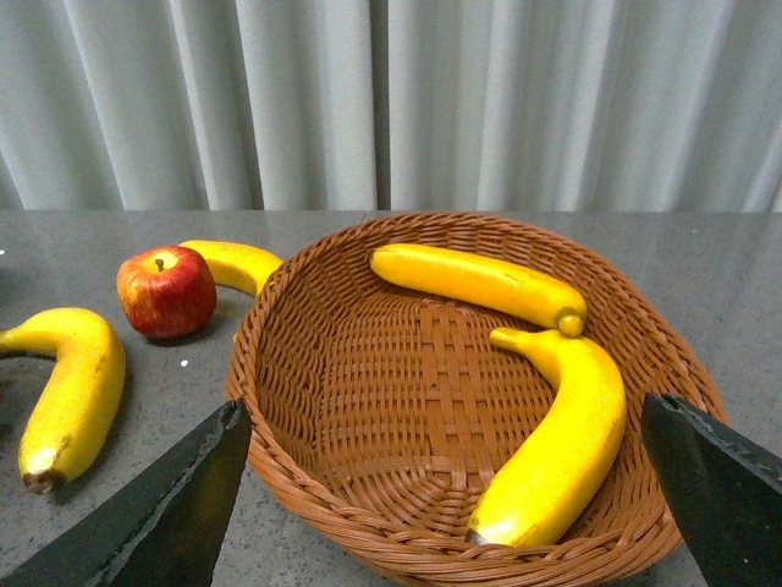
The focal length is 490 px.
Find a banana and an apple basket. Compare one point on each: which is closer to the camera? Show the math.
Banana: pixel (517, 290), depth ≈ 35.7 cm
Apple basket: pixel (386, 406), depth ≈ 30.6 cm
Compare the depths: 30.6 < 35.7
Closer to the camera: apple basket
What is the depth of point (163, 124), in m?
0.619
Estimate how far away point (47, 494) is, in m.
0.264
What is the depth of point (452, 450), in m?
0.276
